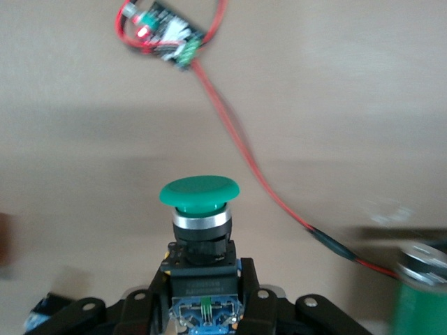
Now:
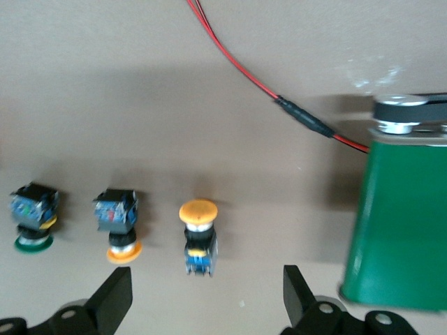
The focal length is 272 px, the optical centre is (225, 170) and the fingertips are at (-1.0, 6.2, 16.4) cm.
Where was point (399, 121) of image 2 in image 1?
[428, 274]
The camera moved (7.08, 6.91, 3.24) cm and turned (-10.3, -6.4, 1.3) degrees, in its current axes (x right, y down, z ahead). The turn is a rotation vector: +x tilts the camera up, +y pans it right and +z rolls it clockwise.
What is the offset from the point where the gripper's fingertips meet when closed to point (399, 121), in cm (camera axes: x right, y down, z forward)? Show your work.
Same point in image 1: (428, 274)
Lens distortion: small
Without the rotation = (428, 274) rotated by (10.3, 6.4, -1.3) degrees = (469, 223)
Disparity in y = 223 - 121 = 102 px
Pixels from centre = 223 - 170 = 53 px
Depth = (focal length × move down - pixels from centre × move ahead) / disparity = (272 × 6.91 - 53 × 3.24) / 102 = (1879.52 - 171.72) / 102 = 1707.8 / 102 = 16.7 cm
Right of the camera ≈ 10.8 cm
Down from the camera ≈ -3.1 cm
From the fingertips = (right, down, depth) - fingertips = (10.8, -3.1, 16.7) - (-1.0, 6.2, 16.4) = (11.8, -9.3, 0.3) cm
Between the fingers? no
